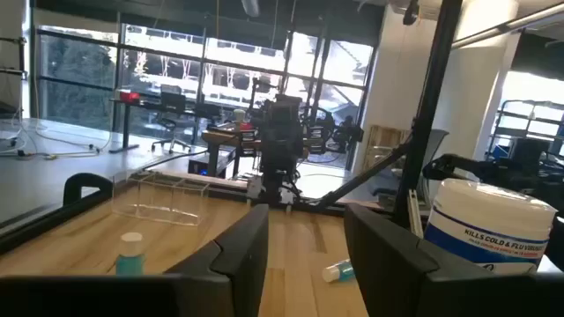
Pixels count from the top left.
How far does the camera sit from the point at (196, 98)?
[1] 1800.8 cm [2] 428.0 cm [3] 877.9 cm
[2] 428.0 cm
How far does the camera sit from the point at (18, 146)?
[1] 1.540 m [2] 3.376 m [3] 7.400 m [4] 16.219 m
[2] 3.376 m
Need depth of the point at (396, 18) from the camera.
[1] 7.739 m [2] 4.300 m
[2] 4.300 m
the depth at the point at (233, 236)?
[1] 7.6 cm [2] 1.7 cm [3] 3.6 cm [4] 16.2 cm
[1] 7.6 cm
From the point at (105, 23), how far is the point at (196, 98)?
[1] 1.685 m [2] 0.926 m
[1] 1.685 m
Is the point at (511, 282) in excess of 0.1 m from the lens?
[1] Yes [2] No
[2] No
